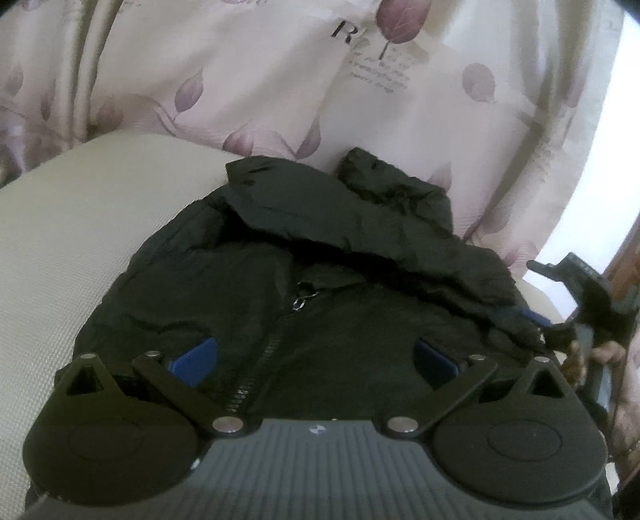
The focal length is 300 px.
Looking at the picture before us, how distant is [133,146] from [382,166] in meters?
0.425

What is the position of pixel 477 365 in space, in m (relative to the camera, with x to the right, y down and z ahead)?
(0.054, 0.033, 0.081)

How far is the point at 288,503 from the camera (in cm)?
3.8

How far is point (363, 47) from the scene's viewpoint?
347 mm

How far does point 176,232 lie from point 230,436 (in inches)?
8.30

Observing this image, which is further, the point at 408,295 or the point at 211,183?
the point at 211,183

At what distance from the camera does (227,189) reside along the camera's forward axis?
0.951ft

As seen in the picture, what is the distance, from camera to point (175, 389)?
0.233ft

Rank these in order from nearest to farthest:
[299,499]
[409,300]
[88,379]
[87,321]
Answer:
[299,499] < [88,379] < [87,321] < [409,300]

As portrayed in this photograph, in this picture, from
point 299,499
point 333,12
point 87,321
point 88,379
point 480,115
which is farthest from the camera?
point 480,115

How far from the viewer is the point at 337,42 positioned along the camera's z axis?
1.274 feet

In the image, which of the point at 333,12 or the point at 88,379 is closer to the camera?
the point at 88,379

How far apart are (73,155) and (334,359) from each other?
0.437m

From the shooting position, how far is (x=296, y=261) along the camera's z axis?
0.271 m

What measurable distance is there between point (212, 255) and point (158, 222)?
0.317ft

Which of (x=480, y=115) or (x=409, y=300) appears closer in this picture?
(x=409, y=300)

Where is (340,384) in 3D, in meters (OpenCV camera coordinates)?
(0.020, 0.079, 0.182)

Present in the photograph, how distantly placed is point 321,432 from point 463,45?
573mm

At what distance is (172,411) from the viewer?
60 millimetres

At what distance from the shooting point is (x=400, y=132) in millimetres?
471

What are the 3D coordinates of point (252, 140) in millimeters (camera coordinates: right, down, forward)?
(-105, -224, 496)

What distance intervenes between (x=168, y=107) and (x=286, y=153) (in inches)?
9.62

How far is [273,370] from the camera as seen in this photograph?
0.172 metres
